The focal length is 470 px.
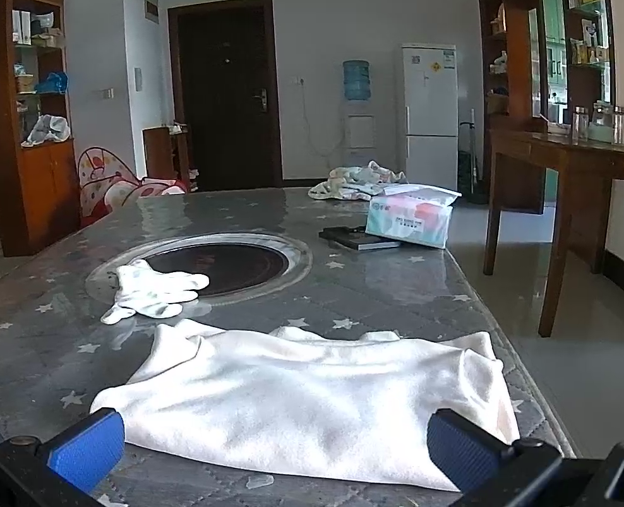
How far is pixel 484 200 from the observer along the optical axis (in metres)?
4.10

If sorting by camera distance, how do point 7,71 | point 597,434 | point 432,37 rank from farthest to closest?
point 432,37, point 7,71, point 597,434

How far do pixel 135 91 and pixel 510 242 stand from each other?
3195mm

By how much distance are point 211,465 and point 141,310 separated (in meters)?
0.25

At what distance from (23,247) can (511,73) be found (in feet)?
14.10

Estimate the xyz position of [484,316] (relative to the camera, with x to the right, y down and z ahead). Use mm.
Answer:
(179, 62, 461)

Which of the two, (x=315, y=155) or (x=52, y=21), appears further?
(x=315, y=155)

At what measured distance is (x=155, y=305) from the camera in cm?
48.0

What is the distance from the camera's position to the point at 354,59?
166.58 inches

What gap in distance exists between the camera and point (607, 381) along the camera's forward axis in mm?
1421

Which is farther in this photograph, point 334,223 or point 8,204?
point 8,204

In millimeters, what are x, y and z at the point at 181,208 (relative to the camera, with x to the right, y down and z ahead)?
(-291, -105, 1024)

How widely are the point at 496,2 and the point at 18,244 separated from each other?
464.3cm

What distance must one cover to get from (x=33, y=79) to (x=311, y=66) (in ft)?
8.27

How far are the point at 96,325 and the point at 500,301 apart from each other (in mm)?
2008

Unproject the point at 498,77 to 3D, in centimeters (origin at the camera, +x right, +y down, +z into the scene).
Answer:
(178.9, -169.5, 401.4)

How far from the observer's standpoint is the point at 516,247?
2893mm

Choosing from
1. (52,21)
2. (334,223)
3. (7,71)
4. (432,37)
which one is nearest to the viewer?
(334,223)

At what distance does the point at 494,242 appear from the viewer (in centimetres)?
239.8

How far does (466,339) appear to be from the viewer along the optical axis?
374mm

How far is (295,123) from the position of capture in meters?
4.45

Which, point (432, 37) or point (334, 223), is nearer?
point (334, 223)

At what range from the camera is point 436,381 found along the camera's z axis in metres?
0.32
